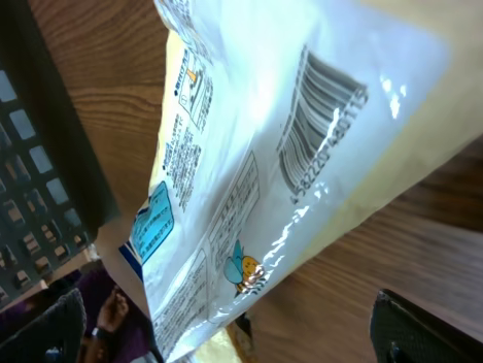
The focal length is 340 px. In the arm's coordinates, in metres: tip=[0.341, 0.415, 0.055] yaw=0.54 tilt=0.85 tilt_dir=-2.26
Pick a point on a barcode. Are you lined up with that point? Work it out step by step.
Barcode: at (333, 97)
Where the gripper would land, going straight down: (238, 295)
Error right in the picture: about 0.007 m
Error up in the picture: about 0.059 m
Picture right, in the arm's axes = (cos(yaw), sin(yaw)) = (cos(0.54), sin(0.54)) = (0.858, 0.514)
Picture up, in the arm's axes = (-sin(yaw), cos(yaw)) = (-0.514, 0.858)
Move = error right * picture right + error up * picture up = 0.007 * (0.858, 0.514) + 0.059 * (-0.514, 0.858) = (-0.024, 0.054) m
Target = tip + move = (0.341, 0.415) + (-0.024, 0.054) = (0.317, 0.469) m
Length of the move = sqrt((-0.024)^2 + 0.054^2) = 0.059 m
Lined up (within 0.02 m)? 0.059 >= 0.02, so no
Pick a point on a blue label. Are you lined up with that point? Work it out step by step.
Blue label: at (153, 221)
Where the gripper would land, going straight down: (238, 295)
Error right in the picture: about -0.081 m
Error up in the picture: about -0.041 m, ignoring height (the point only appears above the landing spot because of the viewpoint)
Picture right, in the arm's axes = (cos(yaw), sin(yaw)) = (cos(0.54), sin(0.54)) = (0.858, 0.514)
Picture up, in the arm's axes = (-sin(yaw), cos(yaw)) = (-0.514, 0.858)
Move = error right * picture right + error up * picture up = -0.081 * (0.858, 0.514) + (-0.041) * (-0.514, 0.858) = (-0.048, -0.077) m
Target = tip + move = (0.341, 0.415) + (-0.048, -0.077) = (0.293, 0.338) m
Length of the move = sqrt((-0.048)^2 + (-0.077)^2) = 0.091 m
Lined up (within 0.02 m)? 0.091 >= 0.02, so no
